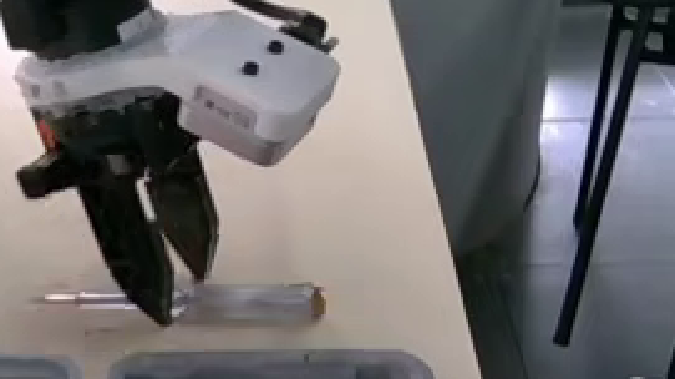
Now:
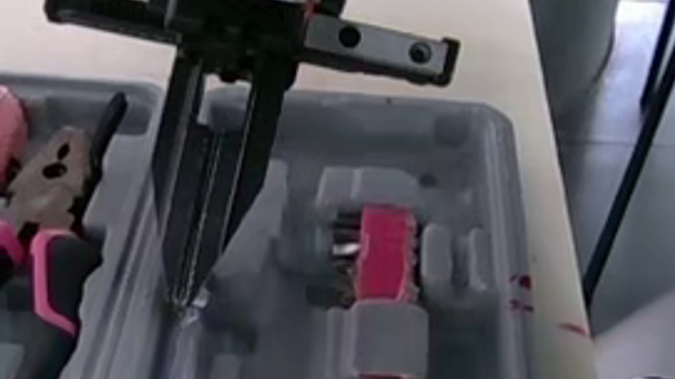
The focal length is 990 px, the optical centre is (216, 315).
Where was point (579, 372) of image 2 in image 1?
out of view
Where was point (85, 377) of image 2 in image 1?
out of view
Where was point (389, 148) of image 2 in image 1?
out of view
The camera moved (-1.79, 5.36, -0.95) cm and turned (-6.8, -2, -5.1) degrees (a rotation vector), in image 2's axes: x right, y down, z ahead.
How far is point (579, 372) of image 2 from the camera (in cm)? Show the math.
Same point in image 1: out of view, so can't triangulate
Depth ≈ 29.1 cm
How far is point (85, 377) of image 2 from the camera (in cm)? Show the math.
Same point in image 1: out of view, so can't triangulate
Depth ≈ 26.5 cm
